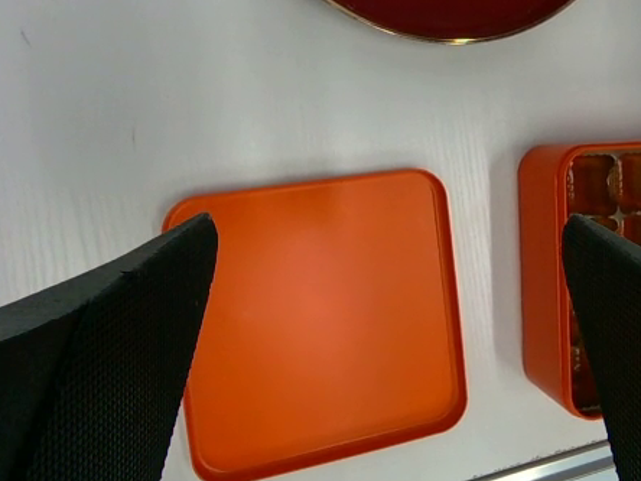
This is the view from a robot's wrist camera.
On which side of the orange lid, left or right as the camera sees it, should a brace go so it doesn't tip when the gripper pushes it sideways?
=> left
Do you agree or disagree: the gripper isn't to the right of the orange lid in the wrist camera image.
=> disagree
